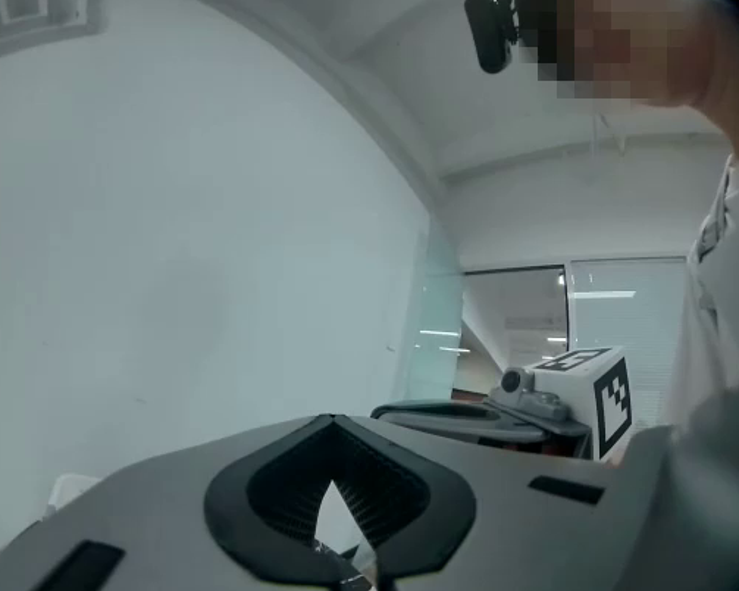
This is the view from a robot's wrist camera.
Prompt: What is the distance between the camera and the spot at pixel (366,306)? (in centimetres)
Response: It's 107.6cm away.

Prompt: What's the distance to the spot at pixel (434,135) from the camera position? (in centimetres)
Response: Approximately 202.5cm.

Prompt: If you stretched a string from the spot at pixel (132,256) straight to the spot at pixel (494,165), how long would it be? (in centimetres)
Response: Estimated: 294.7cm.

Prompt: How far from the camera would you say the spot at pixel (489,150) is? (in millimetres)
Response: About 1901mm.

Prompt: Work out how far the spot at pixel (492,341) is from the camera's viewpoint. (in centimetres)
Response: 401.9cm, roughly.

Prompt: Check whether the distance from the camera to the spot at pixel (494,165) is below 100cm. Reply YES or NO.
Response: NO.

